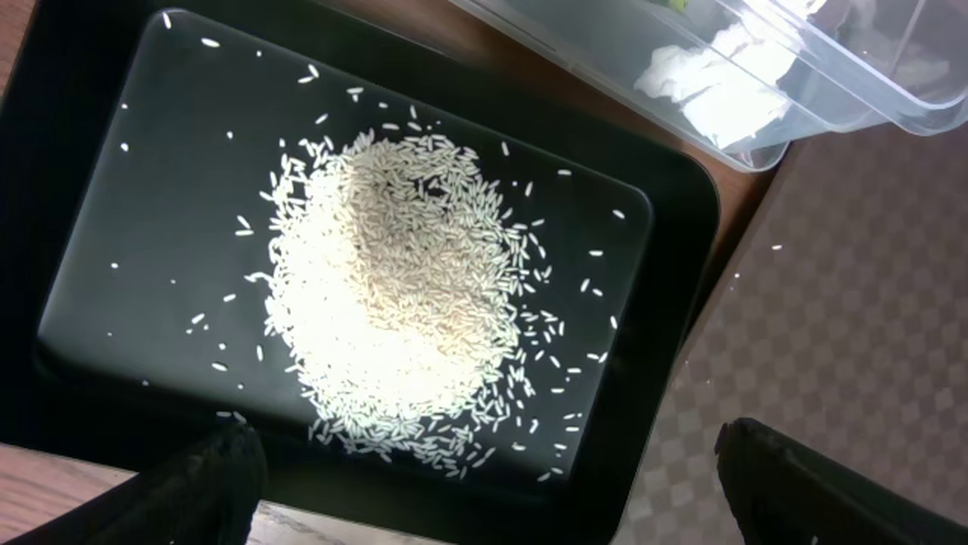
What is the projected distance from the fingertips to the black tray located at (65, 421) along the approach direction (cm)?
Around 7.7 centimetres.
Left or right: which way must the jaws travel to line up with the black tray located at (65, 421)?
Left.
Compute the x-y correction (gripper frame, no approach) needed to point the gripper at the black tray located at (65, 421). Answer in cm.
Left 16.8 centimetres, then down 6.6 centimetres.
